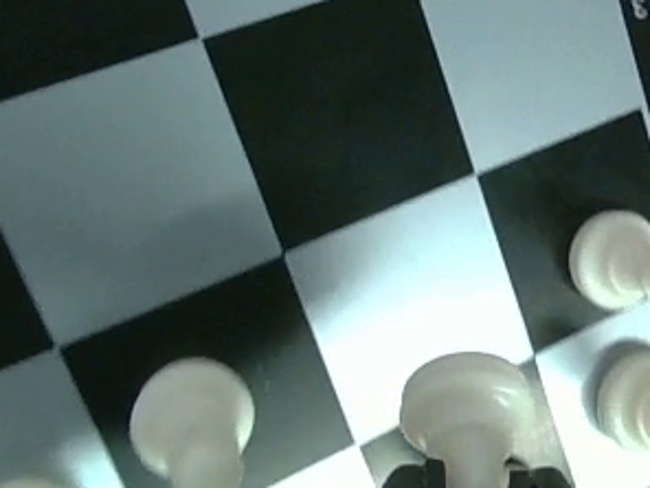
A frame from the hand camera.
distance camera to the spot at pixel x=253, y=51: 119 millimeters
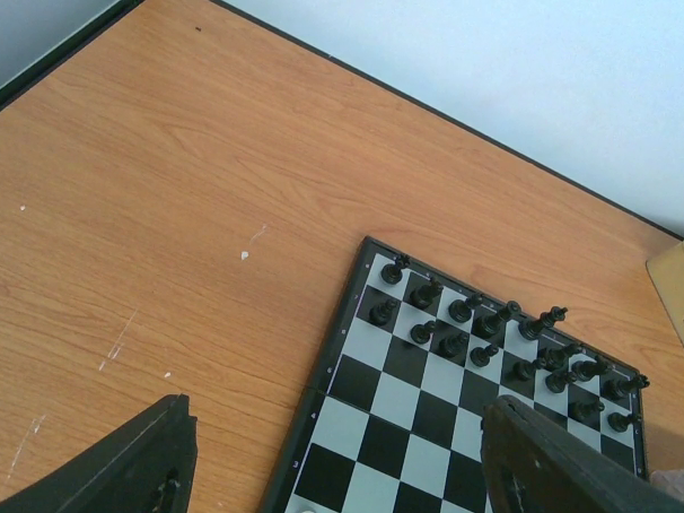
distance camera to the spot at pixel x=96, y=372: 271 millimeters
